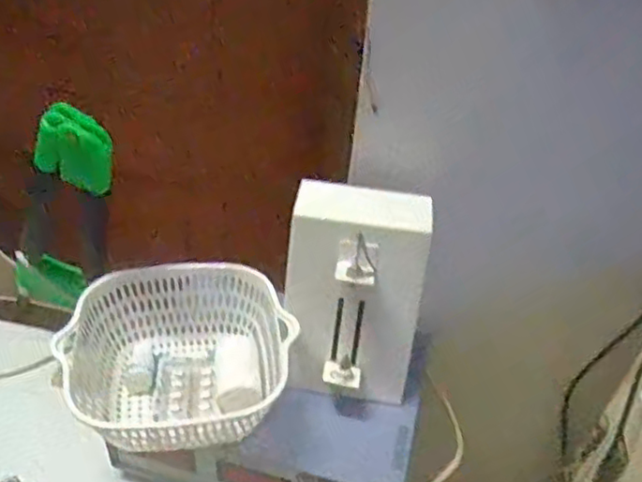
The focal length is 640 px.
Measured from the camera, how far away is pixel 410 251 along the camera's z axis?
1.632 feet

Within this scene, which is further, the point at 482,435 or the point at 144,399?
the point at 482,435

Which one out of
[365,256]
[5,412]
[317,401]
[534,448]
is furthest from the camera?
[534,448]

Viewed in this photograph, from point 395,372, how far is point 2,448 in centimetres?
37.7

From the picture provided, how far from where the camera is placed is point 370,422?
21.45 inches

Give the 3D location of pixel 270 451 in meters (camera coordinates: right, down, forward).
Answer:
(-0.041, 0.170, 0.517)

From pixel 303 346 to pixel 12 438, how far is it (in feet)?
0.986

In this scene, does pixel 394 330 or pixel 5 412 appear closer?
pixel 394 330

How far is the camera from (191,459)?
1.755ft

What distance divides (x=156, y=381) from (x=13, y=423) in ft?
0.619

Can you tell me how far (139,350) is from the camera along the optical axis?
57.0cm

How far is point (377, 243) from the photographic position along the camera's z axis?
19.68 inches

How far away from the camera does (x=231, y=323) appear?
58.0cm

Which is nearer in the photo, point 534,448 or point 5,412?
point 5,412

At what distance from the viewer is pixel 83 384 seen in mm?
545

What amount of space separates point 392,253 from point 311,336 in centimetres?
11.5

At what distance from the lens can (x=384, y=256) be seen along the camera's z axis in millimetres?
505

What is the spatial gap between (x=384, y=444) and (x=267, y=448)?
96 millimetres

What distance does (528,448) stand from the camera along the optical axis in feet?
2.699

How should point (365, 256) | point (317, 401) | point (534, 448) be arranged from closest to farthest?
1. point (365, 256)
2. point (317, 401)
3. point (534, 448)

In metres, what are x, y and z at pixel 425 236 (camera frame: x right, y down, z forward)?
(0.080, -0.003, 0.491)

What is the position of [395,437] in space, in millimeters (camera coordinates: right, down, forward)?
(62, 163, 533)

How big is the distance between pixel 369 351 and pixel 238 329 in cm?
12.2
